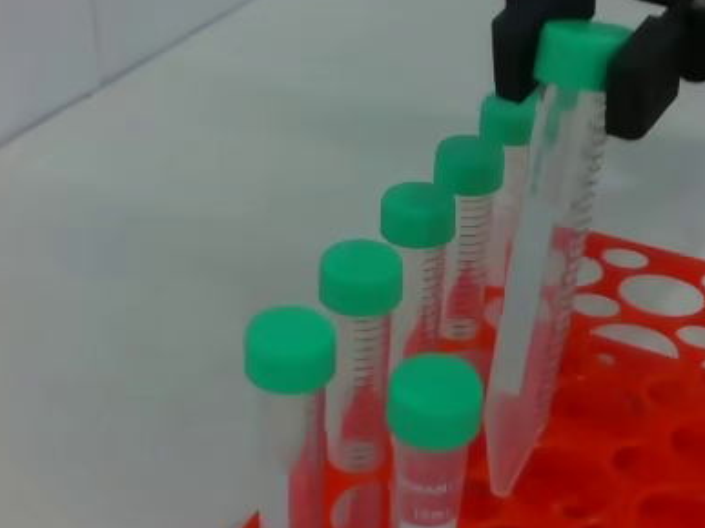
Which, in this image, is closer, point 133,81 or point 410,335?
point 410,335

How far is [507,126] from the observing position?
354 mm

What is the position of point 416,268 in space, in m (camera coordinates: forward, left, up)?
(0.307, -0.018, -0.001)

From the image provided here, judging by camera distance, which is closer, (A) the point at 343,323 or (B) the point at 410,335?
(A) the point at 343,323

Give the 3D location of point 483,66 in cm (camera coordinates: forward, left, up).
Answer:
(68.8, -8.0, 12.1)

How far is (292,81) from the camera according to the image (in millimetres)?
659

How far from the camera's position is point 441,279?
0.317m

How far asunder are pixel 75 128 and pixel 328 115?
0.136 meters

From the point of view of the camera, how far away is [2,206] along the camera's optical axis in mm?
521

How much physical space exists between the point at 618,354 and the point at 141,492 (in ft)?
0.532

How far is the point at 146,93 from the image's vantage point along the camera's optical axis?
636 mm

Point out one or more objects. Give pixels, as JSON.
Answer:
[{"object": "test tube", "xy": [545, 243]}]

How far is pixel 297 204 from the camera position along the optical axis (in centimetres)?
53.2

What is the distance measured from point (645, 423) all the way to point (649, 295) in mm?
118

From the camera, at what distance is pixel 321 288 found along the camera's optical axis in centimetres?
27.3

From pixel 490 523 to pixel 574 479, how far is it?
0.121 feet

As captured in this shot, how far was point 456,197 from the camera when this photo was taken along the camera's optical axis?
1.074ft

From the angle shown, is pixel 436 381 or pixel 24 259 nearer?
pixel 436 381
